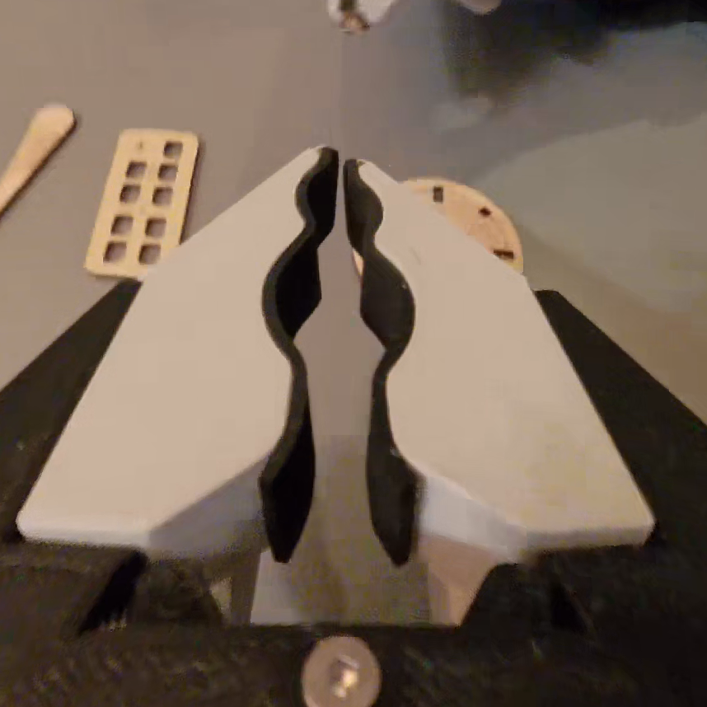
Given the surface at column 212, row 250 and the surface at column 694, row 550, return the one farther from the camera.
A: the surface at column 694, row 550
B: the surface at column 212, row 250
B

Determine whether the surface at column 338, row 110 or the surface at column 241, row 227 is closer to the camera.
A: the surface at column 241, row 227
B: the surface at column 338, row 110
A

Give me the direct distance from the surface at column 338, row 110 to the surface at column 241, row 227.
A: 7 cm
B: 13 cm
B

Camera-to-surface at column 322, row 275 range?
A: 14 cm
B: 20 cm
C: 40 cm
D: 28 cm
B

